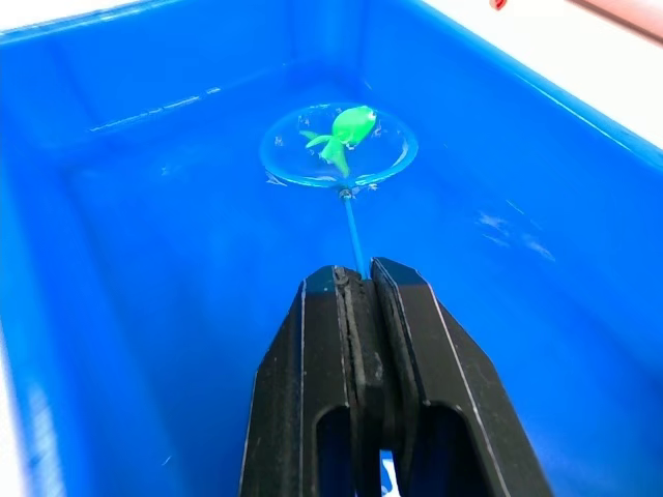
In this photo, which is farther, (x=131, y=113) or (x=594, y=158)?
(x=131, y=113)

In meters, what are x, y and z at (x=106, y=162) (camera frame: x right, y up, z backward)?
(-0.115, 0.041, -0.205)

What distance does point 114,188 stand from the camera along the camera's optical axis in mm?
196

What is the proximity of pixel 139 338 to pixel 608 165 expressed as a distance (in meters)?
0.179

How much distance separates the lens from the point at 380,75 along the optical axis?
22.7 cm

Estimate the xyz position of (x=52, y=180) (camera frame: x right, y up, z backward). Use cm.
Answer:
(-13.2, 3.0, -18.9)

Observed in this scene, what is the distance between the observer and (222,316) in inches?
6.19

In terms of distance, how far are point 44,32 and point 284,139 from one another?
110 mm

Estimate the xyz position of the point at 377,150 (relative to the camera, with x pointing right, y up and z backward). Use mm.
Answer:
(20, 40, -177)

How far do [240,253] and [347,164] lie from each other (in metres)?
0.059

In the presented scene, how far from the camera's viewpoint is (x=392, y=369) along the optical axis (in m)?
0.064

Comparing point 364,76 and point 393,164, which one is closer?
point 393,164

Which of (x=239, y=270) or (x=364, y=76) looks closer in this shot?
(x=239, y=270)

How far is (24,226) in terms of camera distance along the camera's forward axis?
122 mm

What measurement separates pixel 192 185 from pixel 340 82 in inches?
4.37

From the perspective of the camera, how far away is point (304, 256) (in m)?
0.169

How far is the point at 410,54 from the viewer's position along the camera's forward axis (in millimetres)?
200

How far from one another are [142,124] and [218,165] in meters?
0.047

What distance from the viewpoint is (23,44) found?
0.553ft

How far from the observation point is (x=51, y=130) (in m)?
0.192

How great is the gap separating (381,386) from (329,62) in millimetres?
220
